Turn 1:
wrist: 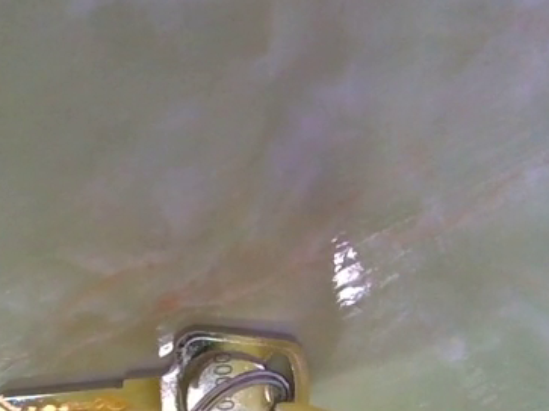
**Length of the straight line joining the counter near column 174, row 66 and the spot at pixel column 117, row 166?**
Roughly 1.7 centimetres.

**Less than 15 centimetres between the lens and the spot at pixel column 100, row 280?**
yes

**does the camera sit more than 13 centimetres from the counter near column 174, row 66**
no

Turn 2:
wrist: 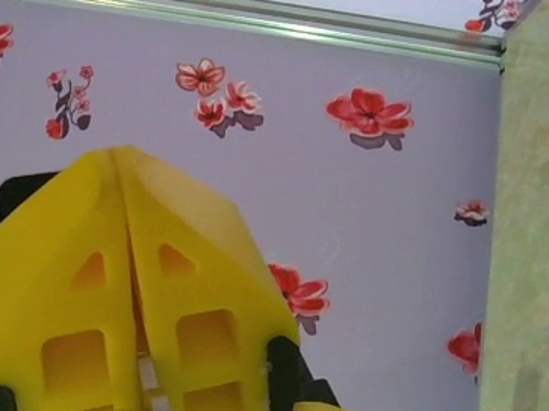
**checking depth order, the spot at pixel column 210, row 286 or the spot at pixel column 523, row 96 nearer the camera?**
The spot at pixel column 210, row 286, it seems.

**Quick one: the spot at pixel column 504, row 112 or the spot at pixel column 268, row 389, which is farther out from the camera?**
I'd go with the spot at pixel column 504, row 112.

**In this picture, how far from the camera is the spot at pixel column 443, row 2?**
The spot at pixel column 443, row 2 sits about 78.2 centimetres away.

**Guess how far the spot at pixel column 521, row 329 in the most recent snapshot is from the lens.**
Its depth is about 60.3 centimetres.

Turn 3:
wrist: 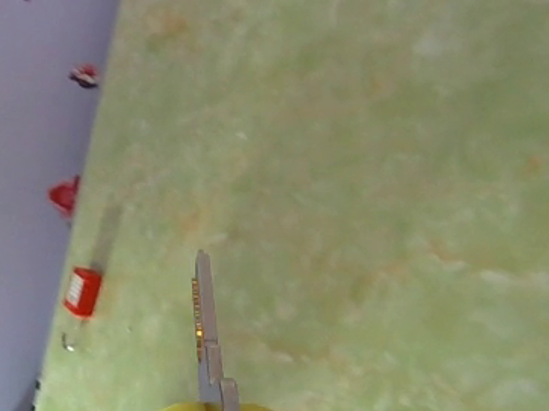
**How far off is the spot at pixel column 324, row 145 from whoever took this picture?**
The depth is 41.6 centimetres.

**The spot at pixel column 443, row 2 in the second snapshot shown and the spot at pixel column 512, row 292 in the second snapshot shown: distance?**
Approximately 38.2 centimetres.

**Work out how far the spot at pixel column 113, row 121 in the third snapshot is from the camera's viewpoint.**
The spot at pixel column 113, row 121 in the third snapshot sits about 68.1 centimetres away.

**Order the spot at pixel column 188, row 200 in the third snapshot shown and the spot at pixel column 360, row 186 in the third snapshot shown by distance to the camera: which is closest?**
Should be the spot at pixel column 360, row 186 in the third snapshot shown.

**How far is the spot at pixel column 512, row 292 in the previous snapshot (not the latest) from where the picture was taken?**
I'd estimate 63.5 centimetres.

